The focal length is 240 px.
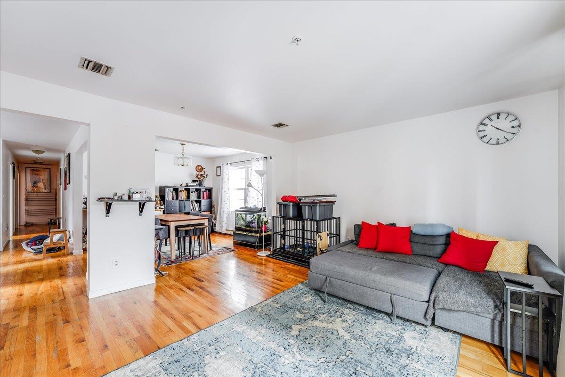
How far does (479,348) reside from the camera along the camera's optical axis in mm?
1989

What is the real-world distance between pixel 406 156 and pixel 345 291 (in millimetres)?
2335

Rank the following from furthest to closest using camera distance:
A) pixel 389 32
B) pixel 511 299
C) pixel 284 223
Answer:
pixel 284 223 > pixel 511 299 > pixel 389 32

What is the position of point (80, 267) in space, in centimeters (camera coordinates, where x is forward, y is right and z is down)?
(397, -334, 131)

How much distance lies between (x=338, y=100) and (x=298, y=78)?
77 cm

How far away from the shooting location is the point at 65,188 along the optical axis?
21.2ft

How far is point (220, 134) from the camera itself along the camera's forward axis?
408 cm

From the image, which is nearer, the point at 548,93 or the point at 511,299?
the point at 511,299

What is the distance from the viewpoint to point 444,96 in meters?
2.84

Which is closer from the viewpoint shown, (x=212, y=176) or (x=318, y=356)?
(x=318, y=356)

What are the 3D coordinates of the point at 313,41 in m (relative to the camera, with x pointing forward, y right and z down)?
(1.81, 0.24, -1.11)

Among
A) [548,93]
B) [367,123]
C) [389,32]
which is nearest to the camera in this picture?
[389,32]

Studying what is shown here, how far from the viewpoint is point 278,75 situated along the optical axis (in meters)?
2.34

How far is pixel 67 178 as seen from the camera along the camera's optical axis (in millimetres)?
5758

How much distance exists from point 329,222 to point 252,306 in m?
2.30

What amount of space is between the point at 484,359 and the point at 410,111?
113 inches

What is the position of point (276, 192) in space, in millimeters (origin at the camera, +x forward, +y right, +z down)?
(5098, -125, 75)

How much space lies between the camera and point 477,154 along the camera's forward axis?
3168 mm

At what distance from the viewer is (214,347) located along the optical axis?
196cm

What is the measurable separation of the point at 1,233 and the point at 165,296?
4.76 m

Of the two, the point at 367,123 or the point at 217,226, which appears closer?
the point at 367,123

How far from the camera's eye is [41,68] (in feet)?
7.23

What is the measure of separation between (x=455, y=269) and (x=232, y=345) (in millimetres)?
2405
